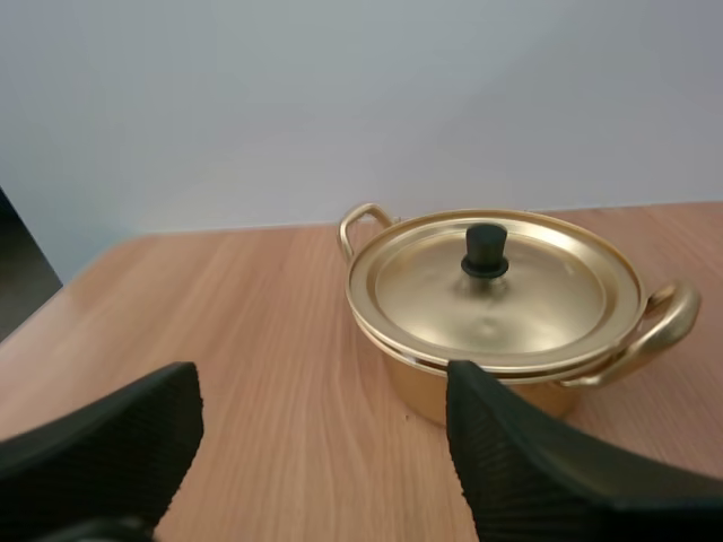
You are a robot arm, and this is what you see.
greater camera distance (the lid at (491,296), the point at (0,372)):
The point at (0,372)
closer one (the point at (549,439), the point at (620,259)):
The point at (549,439)
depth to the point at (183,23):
39.4 centimetres
